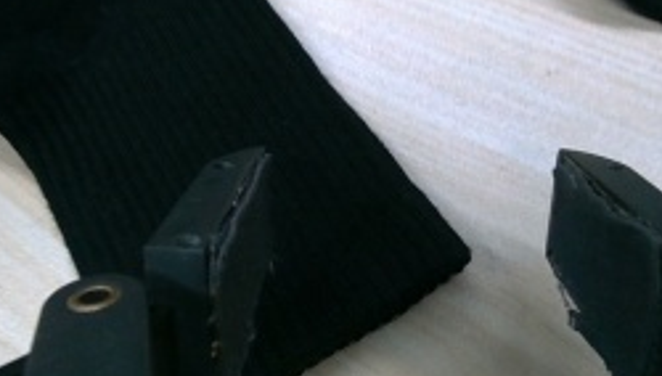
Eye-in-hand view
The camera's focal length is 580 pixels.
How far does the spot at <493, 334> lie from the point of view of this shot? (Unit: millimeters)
118 millimeters
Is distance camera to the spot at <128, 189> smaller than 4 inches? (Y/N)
N
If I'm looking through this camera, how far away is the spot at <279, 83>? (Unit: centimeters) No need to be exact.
14 centimeters
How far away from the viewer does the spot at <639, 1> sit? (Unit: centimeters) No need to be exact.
13 centimeters
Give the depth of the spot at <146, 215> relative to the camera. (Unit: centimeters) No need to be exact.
13 centimeters
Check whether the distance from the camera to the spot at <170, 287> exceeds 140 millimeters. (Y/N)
N
